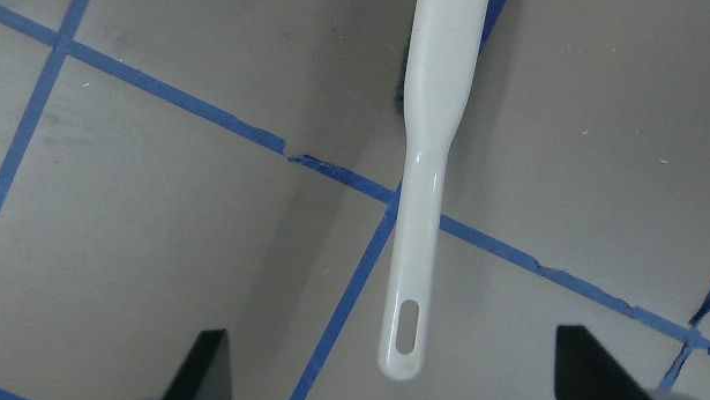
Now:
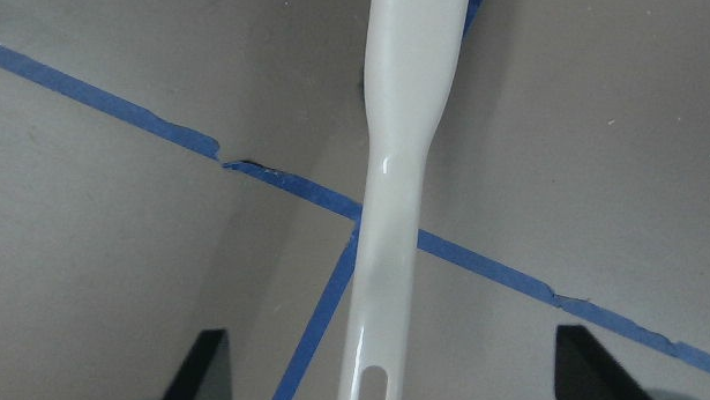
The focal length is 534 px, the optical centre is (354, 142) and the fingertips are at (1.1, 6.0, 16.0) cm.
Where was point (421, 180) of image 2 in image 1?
[444, 171]
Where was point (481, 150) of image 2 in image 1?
[485, 151]
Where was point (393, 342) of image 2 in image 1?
[422, 286]
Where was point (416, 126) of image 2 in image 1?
[441, 131]
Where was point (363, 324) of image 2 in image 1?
[401, 273]
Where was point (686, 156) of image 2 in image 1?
[642, 160]
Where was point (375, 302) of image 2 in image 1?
[410, 257]
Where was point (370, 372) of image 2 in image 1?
[406, 304]
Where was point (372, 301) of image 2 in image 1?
[408, 256]
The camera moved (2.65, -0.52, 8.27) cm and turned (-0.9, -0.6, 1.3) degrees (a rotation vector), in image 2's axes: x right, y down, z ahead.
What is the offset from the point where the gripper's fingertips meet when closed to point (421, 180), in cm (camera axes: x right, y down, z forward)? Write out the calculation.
Match in image 1: (444, 171)
Lens distortion: small
With the camera's turn undone = (444, 171) rotated by (0.9, 0.6, -1.3) degrees = (450, 161)
Disparity in x = 450 - 421 = 29 px
Pixels from centre = 450 - 354 = 96 px
Depth = (focal length * move right - pixels from centre * move ahead) / disparity = (534 * 2.65 - 96 * 8.27) / 29 = (1415.1 - 793.92) / 29 = 621.18 / 29 = 21.4 cm
Right of the camera = (x - centre x) * depth / focal length = (421 - 354) * 21.4 / 534 = 2.7 cm
Down from the camera = (y - centre y) * depth / focal length = (180 - 142) * 21.4 / 534 = 1.5 cm
Offset = (right, down, depth) - fingertips = (2.7, 1.5, 21.4) - (1.1, 6.0, 16.0) = (1.6, -4.5, 5.4) cm
Between the fingers? no
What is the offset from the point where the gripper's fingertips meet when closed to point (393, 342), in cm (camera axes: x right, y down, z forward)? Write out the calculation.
Match in image 1: (422, 286)
Lens distortion: small
With the camera's turn undone = (422, 286) rotated by (0.9, 0.6, -1.3) degrees = (431, 276)
Disparity in y = 276 - 342 = -66 px
Pixels from centre = 276 - 142 = 134 px
Depth = (focal length * move down - pixels from centre * move ahead) / disparity = (534 * (-0.52) - 134 * 8.27) / (-66) = (-277.68 - 1108.18) / (-66) = -1385.86 / (-66) = 21.0 cm
Right of the camera = (x - centre x) * depth / focal length = (393 - 354) * 21.0 / 534 = 1.5 cm
Down from the camera = (y - centre y) * depth / focal length = (342 - 142) * 21.0 / 534 = 7.9 cm
Offset = (right, down, depth) - fingertips = (1.5, 7.9, 21.0) - (1.1, 6.0, 16.0) = (0.4, 1.9, 5.0) cm
Between the fingers? no
